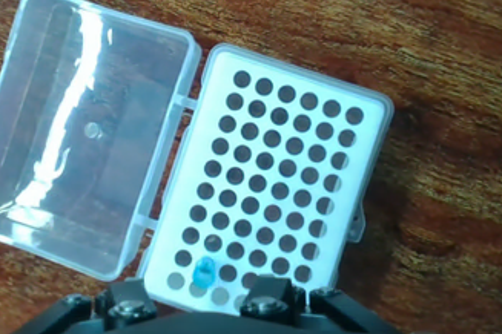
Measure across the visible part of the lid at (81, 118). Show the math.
True size ≈ 12.7 cm
Opposite edges: (39, 255), (115, 12)
Size in the image = √((115 − 39)² + (255 − 12)²) = 255 px
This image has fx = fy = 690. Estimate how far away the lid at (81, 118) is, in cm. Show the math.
Distance from the camera = focal length × true size / size in the image = 690 × 12.7 / 255 = 34.4 cm
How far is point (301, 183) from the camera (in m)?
0.31
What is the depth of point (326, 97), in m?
0.31
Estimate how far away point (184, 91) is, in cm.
32.9
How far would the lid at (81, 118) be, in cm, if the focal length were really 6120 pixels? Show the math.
Distance from the camera = focal length × true size / size in the image = 6120 × 12.7 / 255 = 304.8 cm
